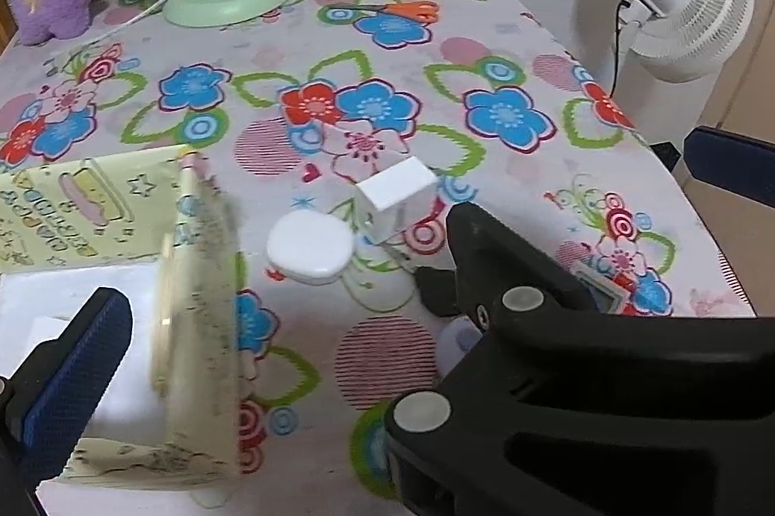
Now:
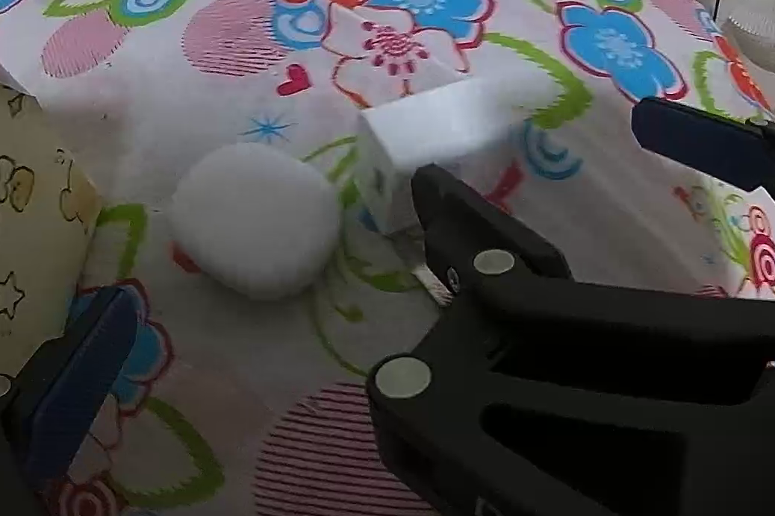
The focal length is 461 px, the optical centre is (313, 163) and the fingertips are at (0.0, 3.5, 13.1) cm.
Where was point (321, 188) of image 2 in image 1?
[341, 226]
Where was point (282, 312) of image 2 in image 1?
[331, 287]
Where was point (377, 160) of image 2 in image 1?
[368, 208]
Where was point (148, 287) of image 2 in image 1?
[257, 291]
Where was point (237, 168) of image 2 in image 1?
[297, 223]
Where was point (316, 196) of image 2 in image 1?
[339, 230]
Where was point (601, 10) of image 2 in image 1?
[494, 91]
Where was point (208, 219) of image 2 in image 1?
[289, 249]
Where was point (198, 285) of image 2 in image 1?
[287, 284]
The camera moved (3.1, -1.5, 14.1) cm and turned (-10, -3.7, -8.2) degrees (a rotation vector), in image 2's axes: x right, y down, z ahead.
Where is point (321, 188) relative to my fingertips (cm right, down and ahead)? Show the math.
Same point in image 1: (341, 226)
Lens distortion: small
Without the rotation = (341, 226) rotated by (10, 3.7, 8.2) degrees = (367, 151)
Shift in x = 367 - 321 = 46 px
Pixels from centre = 367 - 313 = 54 px
Depth = (focal length · move right - pixels from centre · move ahead) / shift = (461 · 3.1 - 54 · 14.1) / 46 = (1429.1 - 761.4) / 46 = 667.7 / 46 = 14.5 cm
Right of the camera = (x - centre x) · depth / focal length = (321 - 313) · 14.5 / 461 = 0.3 cm
Down from the camera = (y - centre y) · depth / focal length = (188 - 163) · 14.5 / 461 = 0.8 cm
Offset = (right, down, depth) - fingertips = (0.3, 0.8, 14.5) - (0.0, 3.5, 13.1) = (0.3, -2.7, 1.4) cm
If I closed now, would that point be between the fingertips? no
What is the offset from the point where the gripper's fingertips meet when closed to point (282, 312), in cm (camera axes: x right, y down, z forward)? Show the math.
Same point in image 1: (331, 287)
Lens distortion: small
Without the rotation = (331, 287) rotated by (10, 3.7, 8.2) degrees = (348, 208)
Shift in y = 208 - 312 = -104 px
Pixels from centre = 208 - 163 = 45 px
Depth = (focal length · move down - pixels from centre · move ahead) / shift = (461 · (-1.5) - 45 · 14.1) / (-104) = (-691.5 - 634.5) / (-104) = -1326 / (-104) = 12.8 cm
Right of the camera ≈ -0.9 cm
Down from the camera ≈ 4.3 cm
Offset = (right, down, depth) - fingertips = (-0.9, 4.3, 12.8) - (0.0, 3.5, 13.1) = (-0.9, 0.8, -0.3) cm
If I closed now, would that point be between the fingertips? yes
